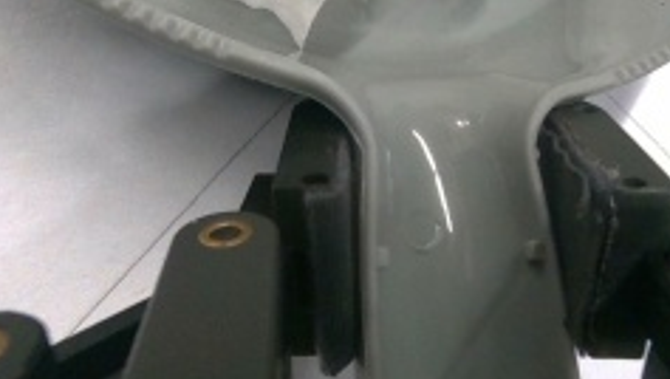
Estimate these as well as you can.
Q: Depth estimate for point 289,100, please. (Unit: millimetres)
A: 110
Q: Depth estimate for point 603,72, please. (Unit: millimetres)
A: 93
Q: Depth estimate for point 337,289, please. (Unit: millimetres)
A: 80
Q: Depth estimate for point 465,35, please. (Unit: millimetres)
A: 115
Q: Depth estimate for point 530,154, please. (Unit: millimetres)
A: 87
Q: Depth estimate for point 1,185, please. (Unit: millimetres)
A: 103
